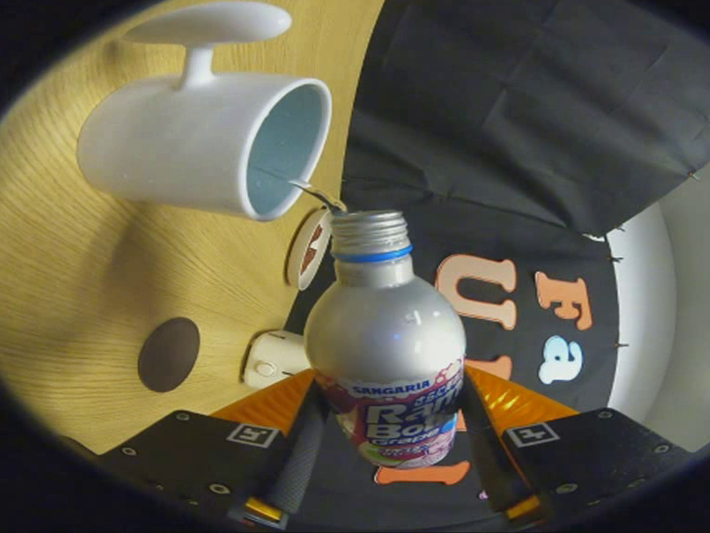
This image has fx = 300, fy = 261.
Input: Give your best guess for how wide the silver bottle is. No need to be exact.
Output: About 2 inches.
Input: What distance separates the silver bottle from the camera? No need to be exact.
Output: Maybe 4 inches.
